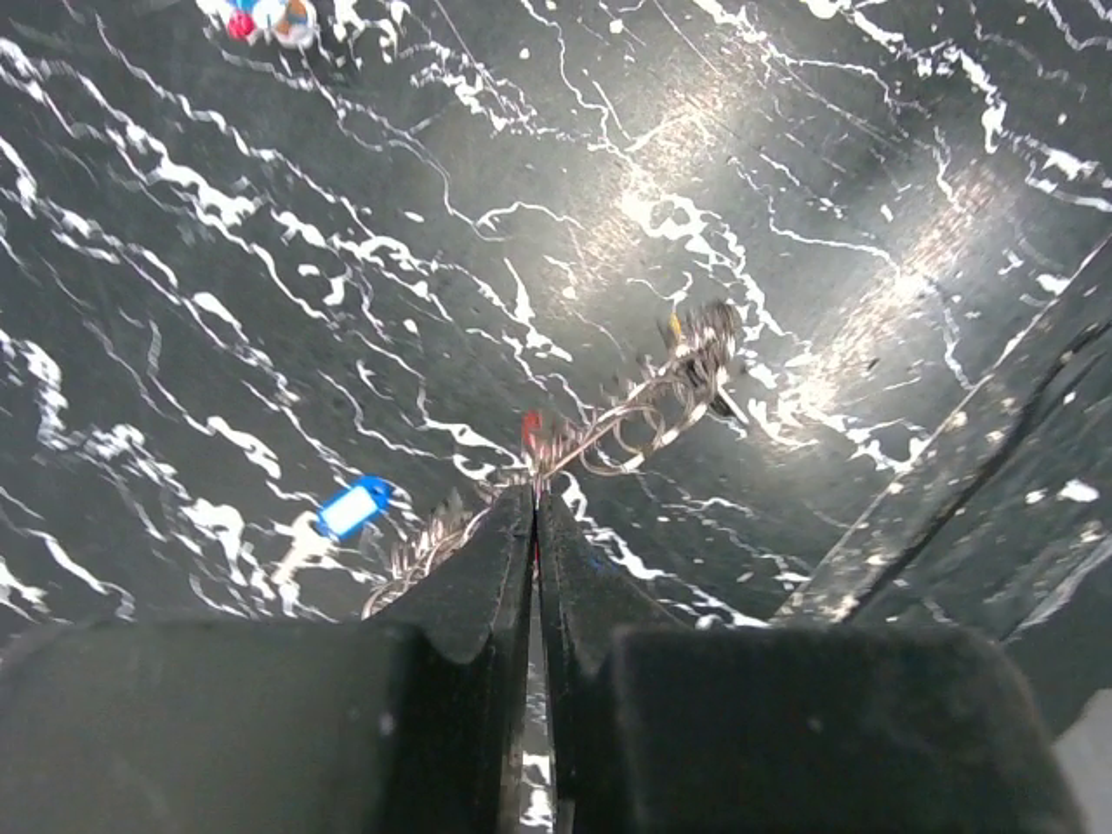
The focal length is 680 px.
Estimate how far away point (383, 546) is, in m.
0.400
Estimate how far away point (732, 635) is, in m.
0.034
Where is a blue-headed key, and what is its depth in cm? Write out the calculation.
Location: (365, 499)
Opposite edges: (320, 532), (387, 482)
Size in pixels = sqrt((387 - 320)^2 + (532 - 482)^2) = 84 px
True size ≈ 5.1 cm
Depth = focal length * true size / size in pixels = 680 * 5.1 / 84 = 41.3 cm
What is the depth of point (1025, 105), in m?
0.321
